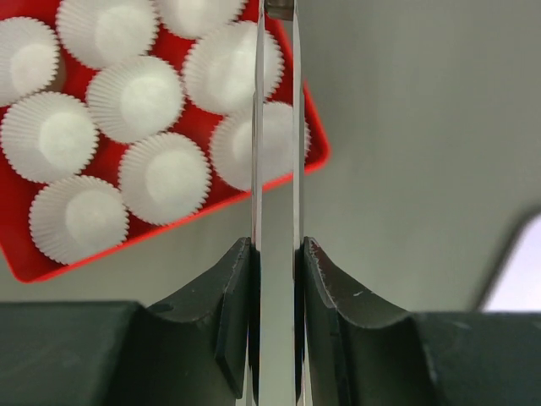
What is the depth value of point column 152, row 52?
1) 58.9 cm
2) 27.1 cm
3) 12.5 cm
2

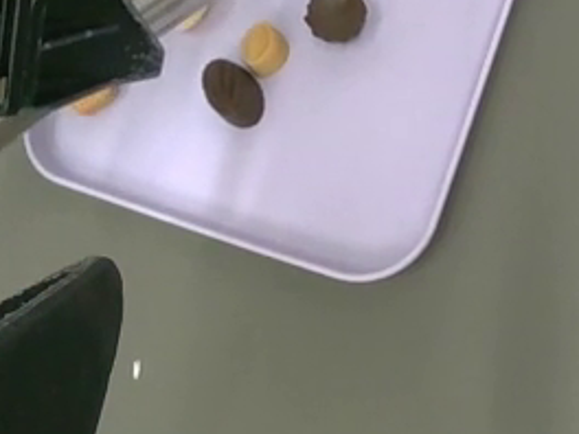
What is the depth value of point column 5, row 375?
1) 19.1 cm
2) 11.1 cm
2

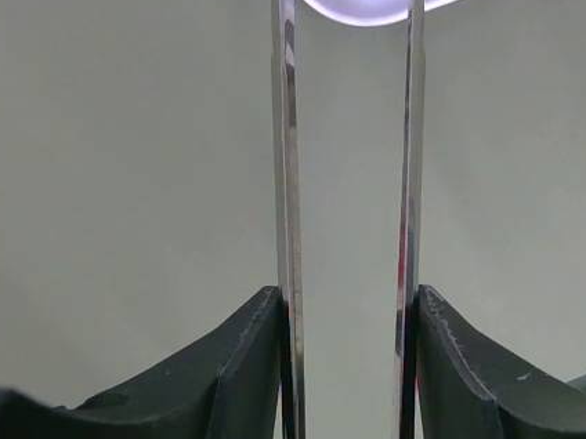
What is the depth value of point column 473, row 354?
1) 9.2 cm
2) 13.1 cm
1

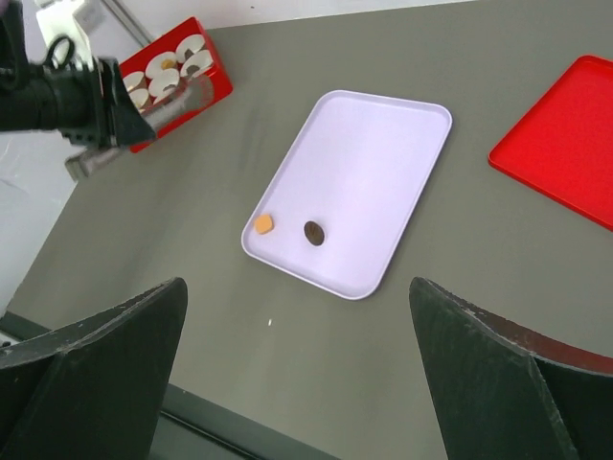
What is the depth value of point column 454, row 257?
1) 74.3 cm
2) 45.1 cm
2

